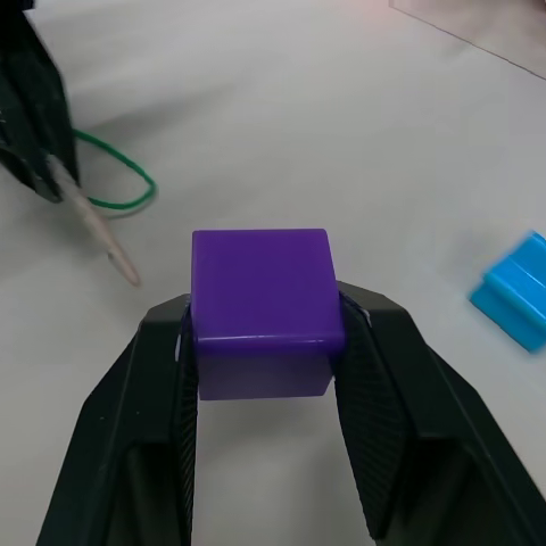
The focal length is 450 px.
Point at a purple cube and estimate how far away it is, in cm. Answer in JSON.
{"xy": [265, 298], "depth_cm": 8.4}
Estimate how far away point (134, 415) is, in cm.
6.1
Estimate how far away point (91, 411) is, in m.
0.065
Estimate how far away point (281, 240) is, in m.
0.094
